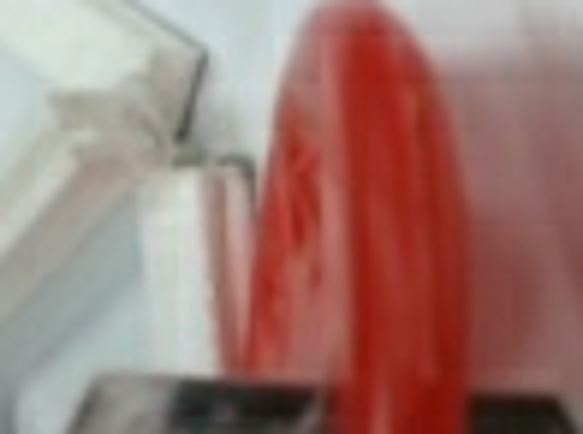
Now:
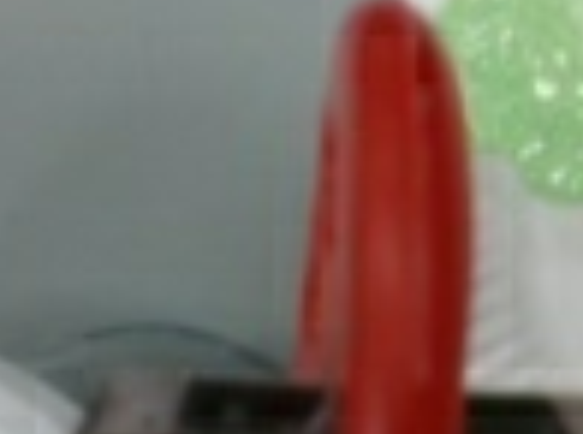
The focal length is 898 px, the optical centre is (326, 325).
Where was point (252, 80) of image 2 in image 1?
out of view
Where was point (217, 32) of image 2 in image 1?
out of view
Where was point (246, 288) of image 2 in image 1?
out of view
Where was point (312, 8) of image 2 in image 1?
out of view
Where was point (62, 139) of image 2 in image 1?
out of view
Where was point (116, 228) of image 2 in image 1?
out of view
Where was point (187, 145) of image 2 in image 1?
out of view
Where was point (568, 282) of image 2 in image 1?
out of view
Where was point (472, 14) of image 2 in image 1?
out of view
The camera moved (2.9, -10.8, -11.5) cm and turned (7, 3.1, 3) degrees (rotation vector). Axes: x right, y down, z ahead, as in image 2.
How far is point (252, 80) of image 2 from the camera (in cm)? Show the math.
Same point in image 1: out of view, so can't triangulate
Depth by eye ≈ 27.6 cm
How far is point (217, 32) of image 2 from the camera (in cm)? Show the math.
Same point in image 1: out of view, so can't triangulate
Depth by eye ≈ 28.1 cm
